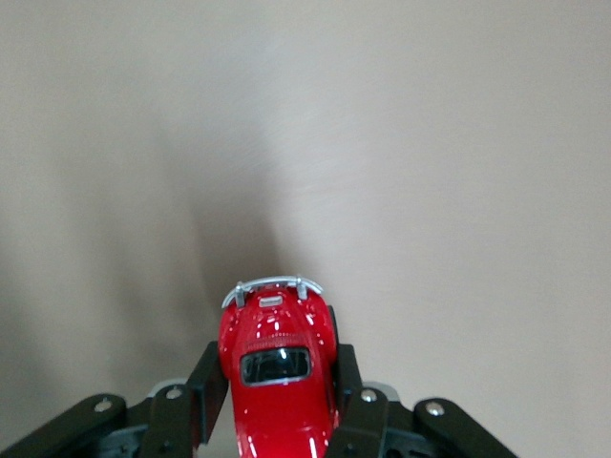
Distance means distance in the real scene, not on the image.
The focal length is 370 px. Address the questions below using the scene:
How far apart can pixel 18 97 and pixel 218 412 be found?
0.20 metres

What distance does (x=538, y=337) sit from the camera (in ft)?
0.85

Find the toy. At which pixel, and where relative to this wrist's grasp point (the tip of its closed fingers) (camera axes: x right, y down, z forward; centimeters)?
[278,366], offset (0.1, -1.2, -3.6)

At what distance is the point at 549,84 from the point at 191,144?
23.3 centimetres

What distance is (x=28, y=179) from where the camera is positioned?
8.14 inches

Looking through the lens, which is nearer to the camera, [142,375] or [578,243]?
[142,375]

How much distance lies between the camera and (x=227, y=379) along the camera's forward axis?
0.15m

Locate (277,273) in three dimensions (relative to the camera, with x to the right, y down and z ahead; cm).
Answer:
(-1.9, 2.7, 23.1)

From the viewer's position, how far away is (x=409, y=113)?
0.755 ft

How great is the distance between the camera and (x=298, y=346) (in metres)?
0.13

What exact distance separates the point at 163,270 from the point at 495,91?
237 mm

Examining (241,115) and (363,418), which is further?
(241,115)

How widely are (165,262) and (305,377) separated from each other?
0.426 feet

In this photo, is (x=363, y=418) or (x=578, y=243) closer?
(x=363, y=418)

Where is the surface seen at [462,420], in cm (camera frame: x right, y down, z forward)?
(4.3, 5.3, 10.2)

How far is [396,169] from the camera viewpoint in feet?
0.77

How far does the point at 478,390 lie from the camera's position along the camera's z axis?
10.20 inches

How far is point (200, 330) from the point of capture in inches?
9.01
